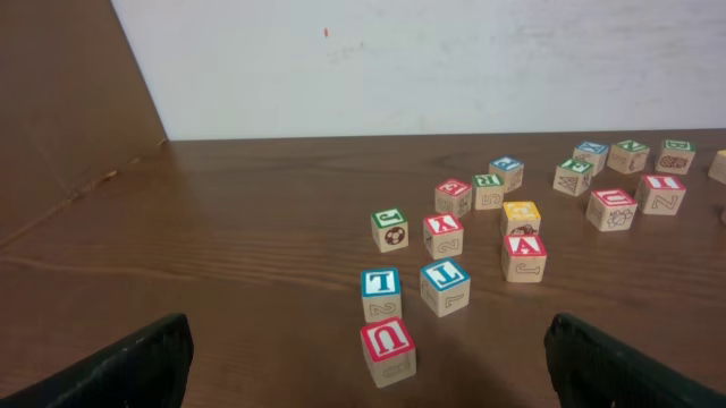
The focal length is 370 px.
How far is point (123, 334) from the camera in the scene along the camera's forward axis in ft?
1.03

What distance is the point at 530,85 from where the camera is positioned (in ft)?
1.78

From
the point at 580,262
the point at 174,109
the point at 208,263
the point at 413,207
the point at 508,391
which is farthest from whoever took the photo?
the point at 174,109

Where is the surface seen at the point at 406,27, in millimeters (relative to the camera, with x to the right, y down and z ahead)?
(60, -257, 533)

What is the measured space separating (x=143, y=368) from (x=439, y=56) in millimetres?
554

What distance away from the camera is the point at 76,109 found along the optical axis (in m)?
0.55

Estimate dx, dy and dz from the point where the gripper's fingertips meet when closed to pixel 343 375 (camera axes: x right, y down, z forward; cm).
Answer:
(-1.5, 8.9, 16.8)

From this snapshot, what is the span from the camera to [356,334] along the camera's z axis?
0.957 feet

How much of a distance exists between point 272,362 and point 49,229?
40.8cm

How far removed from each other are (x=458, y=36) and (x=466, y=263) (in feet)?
1.14

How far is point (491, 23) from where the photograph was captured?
509mm

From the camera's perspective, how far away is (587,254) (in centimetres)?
33.9

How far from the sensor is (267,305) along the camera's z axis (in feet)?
1.08

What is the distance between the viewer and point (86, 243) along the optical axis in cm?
44.3

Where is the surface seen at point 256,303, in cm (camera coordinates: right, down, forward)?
(-9.8, 8.9, 33.1)

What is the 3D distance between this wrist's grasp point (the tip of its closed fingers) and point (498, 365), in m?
0.20

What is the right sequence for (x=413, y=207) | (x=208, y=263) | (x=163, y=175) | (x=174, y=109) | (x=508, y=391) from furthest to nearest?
(x=174, y=109), (x=163, y=175), (x=413, y=207), (x=208, y=263), (x=508, y=391)

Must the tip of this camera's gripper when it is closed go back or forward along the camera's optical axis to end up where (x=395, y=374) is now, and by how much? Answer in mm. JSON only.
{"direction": "forward", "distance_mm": 154}

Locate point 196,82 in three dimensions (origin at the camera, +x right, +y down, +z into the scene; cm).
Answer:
(-29.7, -21.5, 64.4)

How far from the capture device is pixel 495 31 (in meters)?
0.51

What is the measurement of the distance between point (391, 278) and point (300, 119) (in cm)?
42.5

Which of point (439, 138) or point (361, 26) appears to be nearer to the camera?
point (361, 26)

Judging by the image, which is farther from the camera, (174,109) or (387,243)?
(174,109)

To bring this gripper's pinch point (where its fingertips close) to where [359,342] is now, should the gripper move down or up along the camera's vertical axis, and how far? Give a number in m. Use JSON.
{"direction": "down", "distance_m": 0.074}

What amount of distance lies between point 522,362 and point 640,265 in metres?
0.16

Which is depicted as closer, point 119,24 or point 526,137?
point 526,137

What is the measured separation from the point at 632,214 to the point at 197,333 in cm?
41.2
